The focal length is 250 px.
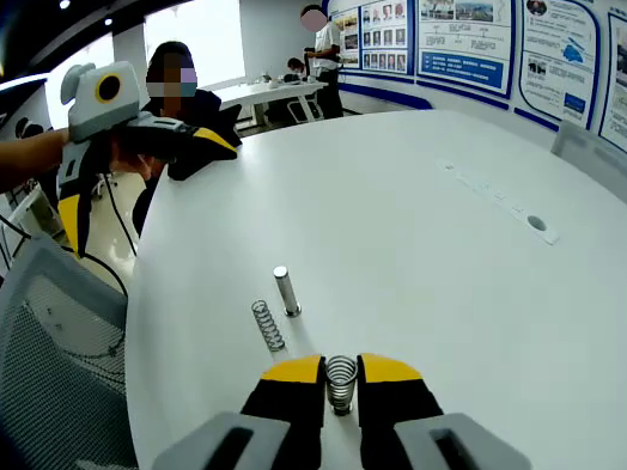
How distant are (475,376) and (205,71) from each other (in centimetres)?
477.6

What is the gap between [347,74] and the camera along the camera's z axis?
3501mm

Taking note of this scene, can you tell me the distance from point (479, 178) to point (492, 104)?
1976mm

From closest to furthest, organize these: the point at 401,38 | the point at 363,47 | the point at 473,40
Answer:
1. the point at 473,40
2. the point at 401,38
3. the point at 363,47

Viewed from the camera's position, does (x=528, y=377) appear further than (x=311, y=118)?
No

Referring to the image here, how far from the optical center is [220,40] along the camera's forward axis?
3.114 m

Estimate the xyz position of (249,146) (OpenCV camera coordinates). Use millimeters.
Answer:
(-178, -239, 644)

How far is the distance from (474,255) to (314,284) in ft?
0.642

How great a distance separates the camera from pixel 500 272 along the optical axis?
0.233 m

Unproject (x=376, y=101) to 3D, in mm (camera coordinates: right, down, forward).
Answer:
(843, -1909, 3136)

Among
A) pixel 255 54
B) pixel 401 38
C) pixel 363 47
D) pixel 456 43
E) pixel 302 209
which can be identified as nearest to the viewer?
pixel 302 209

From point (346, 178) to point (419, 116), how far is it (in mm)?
589

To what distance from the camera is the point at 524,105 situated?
4.177ft

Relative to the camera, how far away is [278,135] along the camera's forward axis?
2.249 ft

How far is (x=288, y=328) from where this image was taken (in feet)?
0.726

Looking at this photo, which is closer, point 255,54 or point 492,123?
point 492,123

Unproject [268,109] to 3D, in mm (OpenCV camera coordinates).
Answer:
(-499, -1310, 2391)

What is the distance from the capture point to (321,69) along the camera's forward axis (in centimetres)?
212.3

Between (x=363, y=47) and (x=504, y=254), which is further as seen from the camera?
(x=363, y=47)

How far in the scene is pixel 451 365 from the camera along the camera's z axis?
168 mm

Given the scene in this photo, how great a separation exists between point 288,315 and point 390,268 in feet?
0.391

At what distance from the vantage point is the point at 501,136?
0.645 meters

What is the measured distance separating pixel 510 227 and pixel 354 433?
1.118ft
